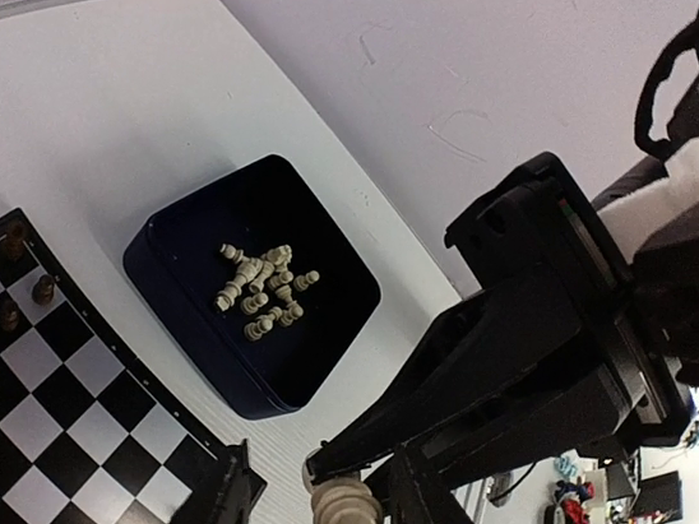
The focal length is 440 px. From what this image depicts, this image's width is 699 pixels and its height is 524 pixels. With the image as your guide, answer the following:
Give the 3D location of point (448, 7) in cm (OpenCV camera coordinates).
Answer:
(13.5, -33.1, 49.3)

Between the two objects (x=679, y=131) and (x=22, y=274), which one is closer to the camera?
(x=679, y=131)

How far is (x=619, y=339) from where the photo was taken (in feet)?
0.334

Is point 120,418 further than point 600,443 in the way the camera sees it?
Yes

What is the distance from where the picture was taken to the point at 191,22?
490 millimetres

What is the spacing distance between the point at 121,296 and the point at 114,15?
341 mm

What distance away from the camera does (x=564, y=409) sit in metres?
0.099

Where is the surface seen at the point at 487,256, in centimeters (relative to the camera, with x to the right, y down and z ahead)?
(4.3, -0.1, 13.1)

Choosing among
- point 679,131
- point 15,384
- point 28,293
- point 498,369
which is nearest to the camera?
point 498,369

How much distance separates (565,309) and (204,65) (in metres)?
0.504

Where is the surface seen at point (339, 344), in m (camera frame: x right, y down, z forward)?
(-0.009, 0.077, 0.400)

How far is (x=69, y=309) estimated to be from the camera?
0.831 feet

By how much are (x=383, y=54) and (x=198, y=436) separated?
0.522m

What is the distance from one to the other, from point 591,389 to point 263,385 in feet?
0.800

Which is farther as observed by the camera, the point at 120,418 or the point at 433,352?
the point at 120,418

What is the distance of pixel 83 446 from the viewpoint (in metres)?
0.224

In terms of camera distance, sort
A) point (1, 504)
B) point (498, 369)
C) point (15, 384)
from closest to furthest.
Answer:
point (498, 369)
point (1, 504)
point (15, 384)

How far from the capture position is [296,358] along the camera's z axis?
0.400 meters

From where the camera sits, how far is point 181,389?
308 mm

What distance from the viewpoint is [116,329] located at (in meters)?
0.289

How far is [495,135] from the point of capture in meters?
0.564

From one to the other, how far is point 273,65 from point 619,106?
0.490 m

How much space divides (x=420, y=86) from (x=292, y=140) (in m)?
0.196
